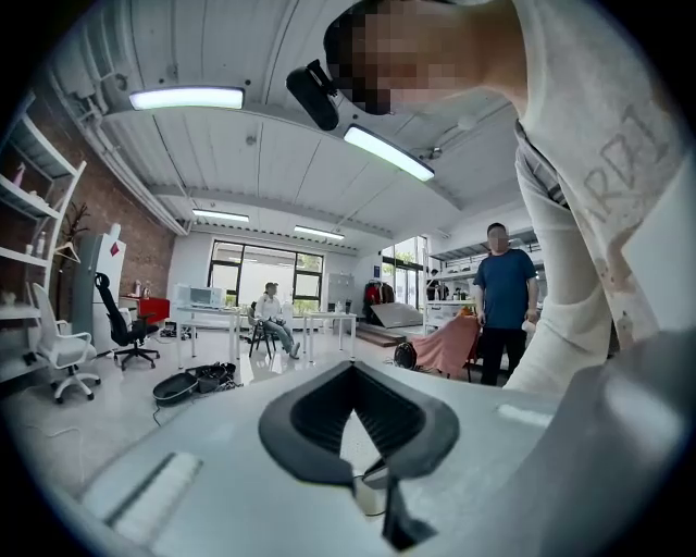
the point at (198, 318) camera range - 98.4 in
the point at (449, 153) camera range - 64.1 in
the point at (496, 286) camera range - 46.9 in
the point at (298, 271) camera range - 202.3 in
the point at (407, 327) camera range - 177.0 in
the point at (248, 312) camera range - 95.5 in
